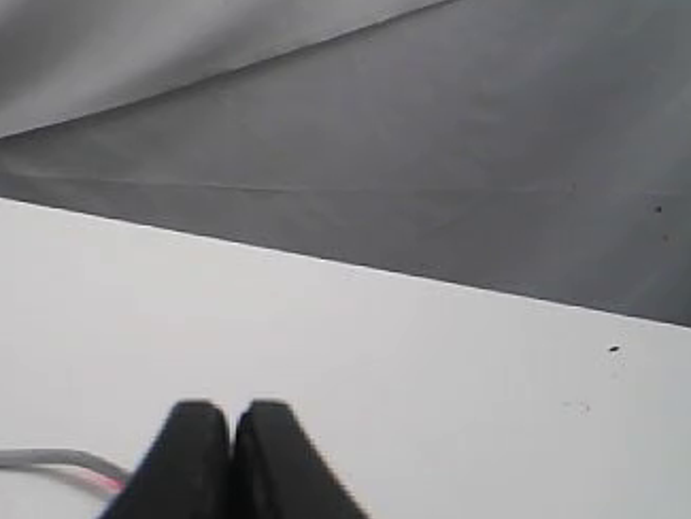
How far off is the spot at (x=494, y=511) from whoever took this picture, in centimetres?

approximately 49.8 centimetres

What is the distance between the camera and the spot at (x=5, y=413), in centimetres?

approximately 52.0 centimetres

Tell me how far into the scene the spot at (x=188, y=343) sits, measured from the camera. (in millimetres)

approximately 605 millimetres

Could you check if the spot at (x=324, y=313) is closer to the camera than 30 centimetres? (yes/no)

no

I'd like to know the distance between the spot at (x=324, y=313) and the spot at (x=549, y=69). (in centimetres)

approximately 61.1 centimetres

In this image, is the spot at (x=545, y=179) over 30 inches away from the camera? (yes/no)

yes

